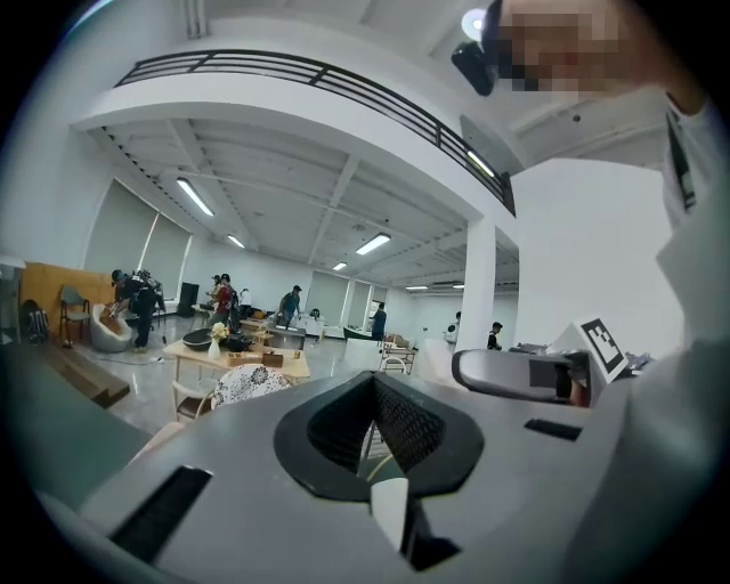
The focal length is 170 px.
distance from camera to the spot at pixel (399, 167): 1.23 m.
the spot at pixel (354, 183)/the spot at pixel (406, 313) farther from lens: The spot at pixel (406, 313).
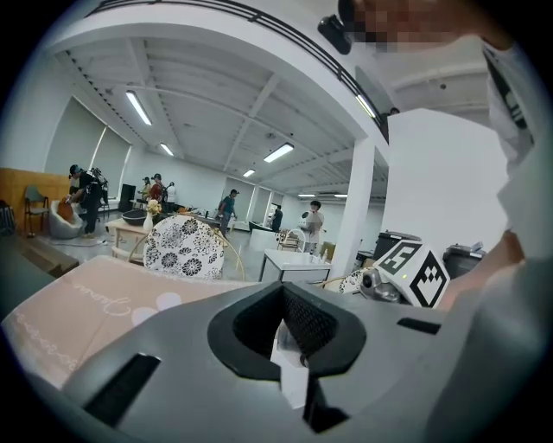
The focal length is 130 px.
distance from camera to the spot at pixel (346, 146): 2.18 m.
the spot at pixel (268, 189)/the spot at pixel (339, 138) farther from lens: The spot at pixel (268, 189).
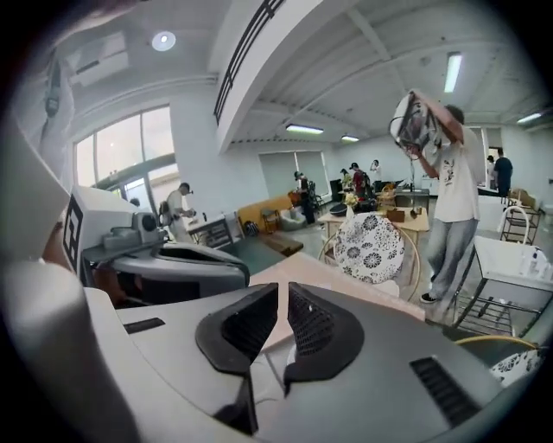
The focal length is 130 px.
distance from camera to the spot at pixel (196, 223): 2.19 m.
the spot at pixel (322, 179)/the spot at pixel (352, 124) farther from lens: The spot at pixel (322, 179).
